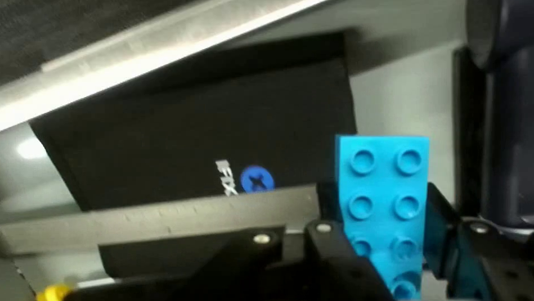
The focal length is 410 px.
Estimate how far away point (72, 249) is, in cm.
30.7
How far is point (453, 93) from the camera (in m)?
0.271
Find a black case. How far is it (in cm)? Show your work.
Pixel: (195, 128)
Opposite edges: (46, 148), (352, 104)
Span in the image = sqrt((352 - 46)^2 + (148 - 104)^2) = 309 px
Actual span: about 20.4 cm
Depth = focal length * actual span / span in the image = 410 * 20.4 / 309 = 27.1 cm
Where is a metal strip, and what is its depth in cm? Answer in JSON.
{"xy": [167, 217], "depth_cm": 27.4}
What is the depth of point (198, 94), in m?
0.256
